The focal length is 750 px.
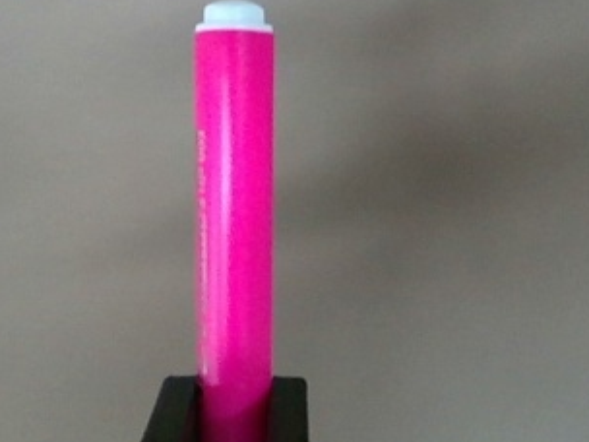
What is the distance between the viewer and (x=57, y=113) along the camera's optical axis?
33.3 centimetres

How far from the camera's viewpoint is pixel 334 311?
36.4cm

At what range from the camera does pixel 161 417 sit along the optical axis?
14.6cm

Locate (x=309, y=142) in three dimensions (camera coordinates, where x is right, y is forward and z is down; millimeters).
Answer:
(6, 330, -35)

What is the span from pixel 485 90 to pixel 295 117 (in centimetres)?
8.1

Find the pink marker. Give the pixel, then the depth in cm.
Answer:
(235, 227), 14.4 cm

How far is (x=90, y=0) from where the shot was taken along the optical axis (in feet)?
1.019

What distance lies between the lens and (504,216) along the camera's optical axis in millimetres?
337

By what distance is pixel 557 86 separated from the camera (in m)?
0.311

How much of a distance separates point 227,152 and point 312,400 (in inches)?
10.46

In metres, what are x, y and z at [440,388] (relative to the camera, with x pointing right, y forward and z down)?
(0.071, 0.378, 0.081)

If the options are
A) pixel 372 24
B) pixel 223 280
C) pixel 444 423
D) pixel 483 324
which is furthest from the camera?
pixel 444 423

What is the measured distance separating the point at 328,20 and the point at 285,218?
0.092m

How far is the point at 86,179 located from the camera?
1.133 ft

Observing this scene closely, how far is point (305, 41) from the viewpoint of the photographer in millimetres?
311

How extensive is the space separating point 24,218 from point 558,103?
248mm

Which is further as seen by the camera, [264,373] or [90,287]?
[90,287]

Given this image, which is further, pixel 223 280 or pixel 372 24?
pixel 372 24
